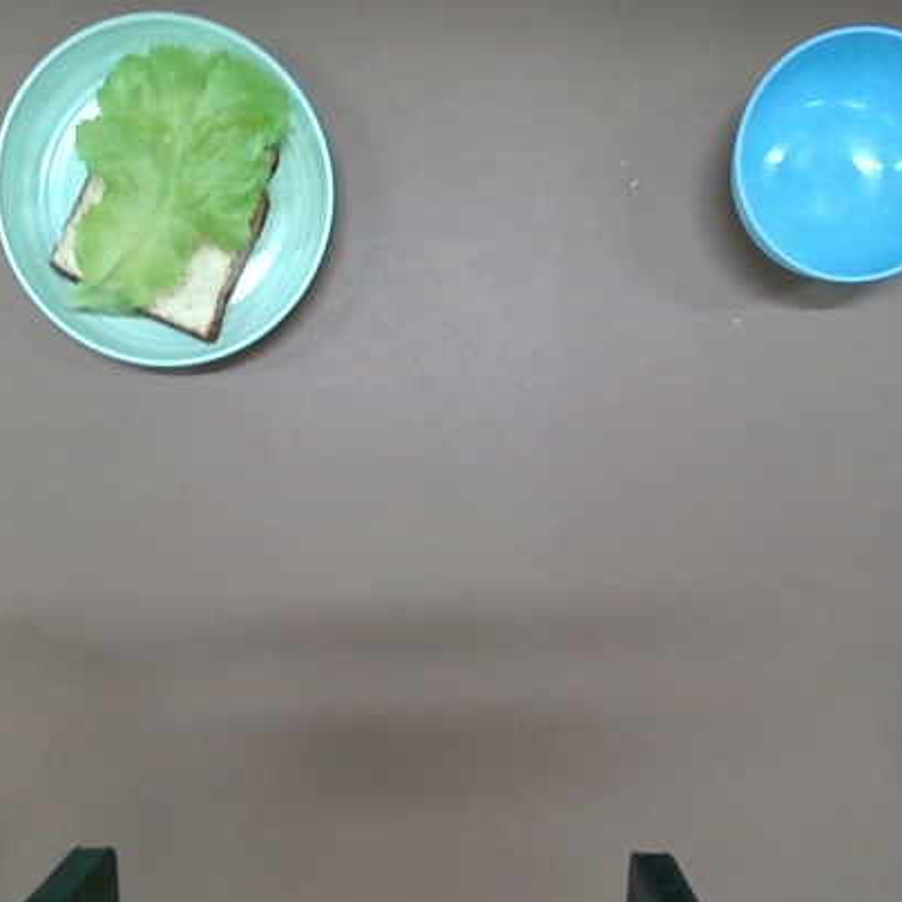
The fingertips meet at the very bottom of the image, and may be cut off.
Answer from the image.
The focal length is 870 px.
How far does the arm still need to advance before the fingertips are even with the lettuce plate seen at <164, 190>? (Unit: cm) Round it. ~34cm
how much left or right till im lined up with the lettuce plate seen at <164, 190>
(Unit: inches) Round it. left by 6in
